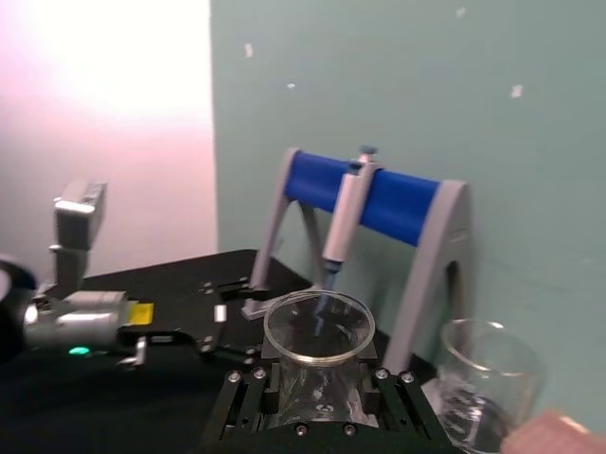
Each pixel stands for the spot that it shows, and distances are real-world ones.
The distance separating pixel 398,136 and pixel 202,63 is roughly 26.0 inches.
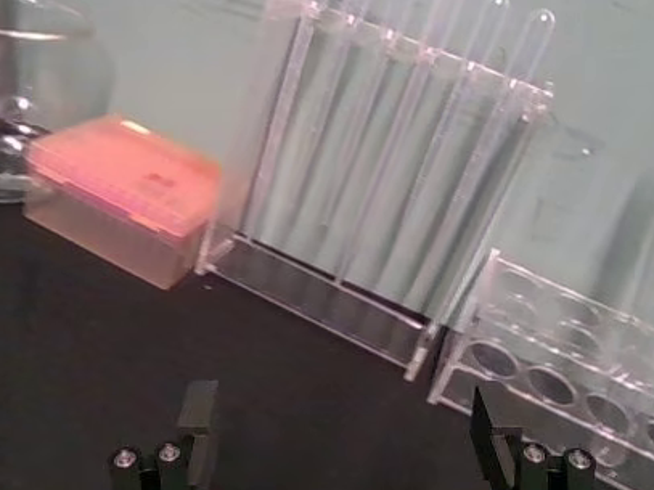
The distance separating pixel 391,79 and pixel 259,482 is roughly 9.4 inches.
